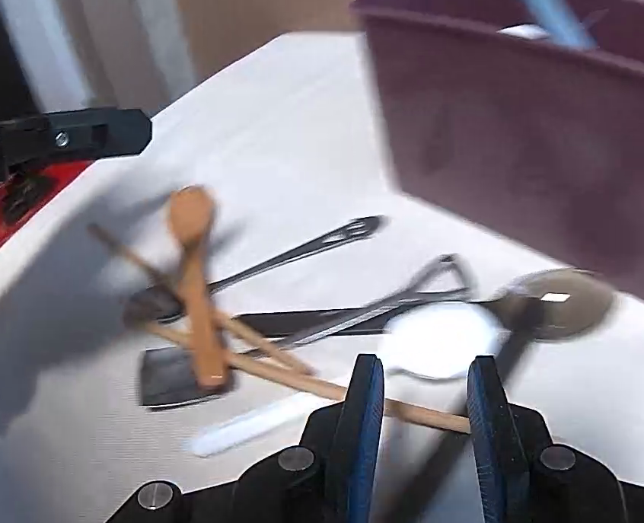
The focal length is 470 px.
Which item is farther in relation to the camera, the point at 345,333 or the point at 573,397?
the point at 345,333

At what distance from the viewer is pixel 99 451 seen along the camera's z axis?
183 millimetres

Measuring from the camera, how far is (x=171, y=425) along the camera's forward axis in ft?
0.605

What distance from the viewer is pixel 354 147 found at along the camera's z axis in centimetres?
28.8

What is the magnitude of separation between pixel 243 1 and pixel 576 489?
1.883ft

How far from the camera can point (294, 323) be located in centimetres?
20.4

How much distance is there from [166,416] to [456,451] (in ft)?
0.395

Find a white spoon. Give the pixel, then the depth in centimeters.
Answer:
(441, 333), 18.1 centimeters

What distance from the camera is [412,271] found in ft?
0.687

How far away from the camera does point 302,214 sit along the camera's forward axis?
0.835ft

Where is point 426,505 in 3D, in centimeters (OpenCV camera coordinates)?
(3.1, 8.1, 13.8)

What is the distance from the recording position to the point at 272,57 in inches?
16.94

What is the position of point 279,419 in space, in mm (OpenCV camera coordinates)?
(-18, 61, 175)

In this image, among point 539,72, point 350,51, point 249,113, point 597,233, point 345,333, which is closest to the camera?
point 539,72

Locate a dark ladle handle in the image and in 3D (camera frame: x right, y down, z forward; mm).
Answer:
[438,472], at (37, 72, 145)

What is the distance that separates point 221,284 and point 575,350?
16.7 centimetres

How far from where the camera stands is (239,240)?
253 mm

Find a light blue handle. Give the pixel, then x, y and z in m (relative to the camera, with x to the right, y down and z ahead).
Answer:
(552, 10), at (0.080, -0.093, 0.138)

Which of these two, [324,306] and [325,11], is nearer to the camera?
[324,306]

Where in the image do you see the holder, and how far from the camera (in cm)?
(571, 143), 14.5 cm

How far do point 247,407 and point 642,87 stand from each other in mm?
183
